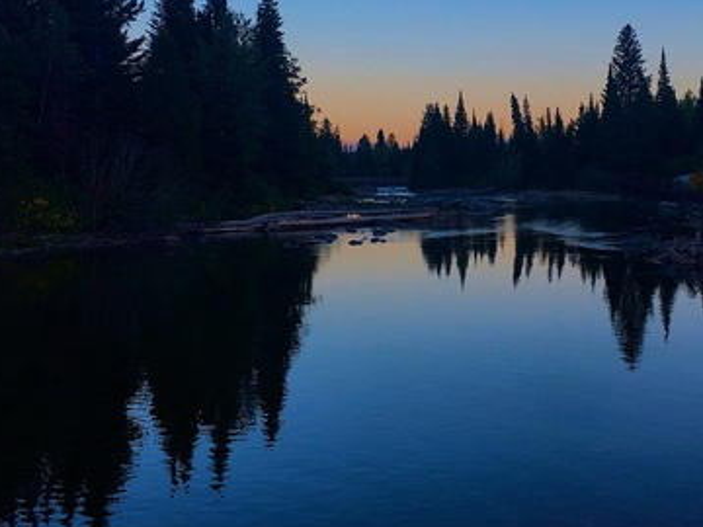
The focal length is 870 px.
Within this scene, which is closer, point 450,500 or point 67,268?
point 450,500

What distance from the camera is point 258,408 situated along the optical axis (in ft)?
68.5

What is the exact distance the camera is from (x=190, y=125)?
75.3 m

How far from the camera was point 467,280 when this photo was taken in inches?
1714

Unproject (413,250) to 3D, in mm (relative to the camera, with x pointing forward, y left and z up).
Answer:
(58594, -4207, 899)

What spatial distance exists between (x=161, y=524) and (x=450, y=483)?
15.4ft

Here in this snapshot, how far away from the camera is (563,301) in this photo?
118ft

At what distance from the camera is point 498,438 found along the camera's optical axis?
17900mm

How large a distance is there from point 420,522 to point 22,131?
58793 millimetres

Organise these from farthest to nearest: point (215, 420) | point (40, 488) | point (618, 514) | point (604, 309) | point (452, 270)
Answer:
1. point (452, 270)
2. point (604, 309)
3. point (215, 420)
4. point (40, 488)
5. point (618, 514)

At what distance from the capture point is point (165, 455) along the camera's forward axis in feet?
57.8

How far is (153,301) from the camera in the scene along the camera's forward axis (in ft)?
122

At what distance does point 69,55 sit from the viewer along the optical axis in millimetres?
68642

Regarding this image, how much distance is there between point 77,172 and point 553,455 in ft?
195

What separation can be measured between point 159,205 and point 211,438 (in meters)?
51.2

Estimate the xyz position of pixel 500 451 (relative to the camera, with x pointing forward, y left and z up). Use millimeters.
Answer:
(17005, -2909, -3598)

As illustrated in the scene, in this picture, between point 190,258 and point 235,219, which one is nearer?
point 190,258

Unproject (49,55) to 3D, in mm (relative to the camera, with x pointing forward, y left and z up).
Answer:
(68194, 22484, 15841)

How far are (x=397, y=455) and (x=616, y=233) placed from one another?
5520 centimetres

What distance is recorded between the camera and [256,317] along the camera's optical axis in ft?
109

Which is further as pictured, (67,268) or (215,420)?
(67,268)

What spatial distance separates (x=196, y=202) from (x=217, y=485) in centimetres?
6203

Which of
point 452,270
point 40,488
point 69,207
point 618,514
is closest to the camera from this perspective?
point 618,514
